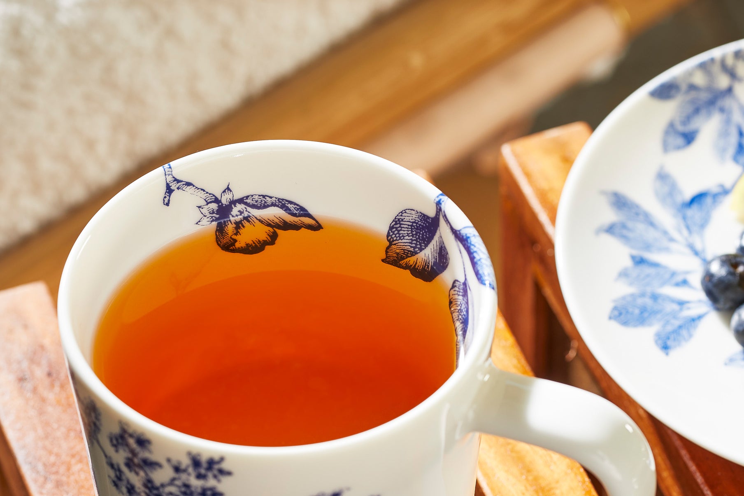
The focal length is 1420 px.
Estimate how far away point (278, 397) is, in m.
0.307
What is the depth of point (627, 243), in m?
0.389
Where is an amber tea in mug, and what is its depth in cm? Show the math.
Position in the image: (275, 339)
Edge pixels: (95, 344), (453, 331)
Apparent size = sqrt((453 - 95)^2 + (344 - 331)^2) = 358 px
Actual size: about 7.9 cm
Depth = focal length * actual size / apparent size = 1420 * 7.9 / 358 = 31.3 cm
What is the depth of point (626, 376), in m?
0.353
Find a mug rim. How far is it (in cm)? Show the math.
Position in the image: (235, 449)
Edge pixels: (57, 308), (492, 321)
Apparent size = sqrt((492 - 57)^2 + (321 - 308)^2) = 435 px
Actual size: about 8.2 cm
Depth = focal length * actual size / apparent size = 1420 * 8.2 / 435 = 26.8 cm
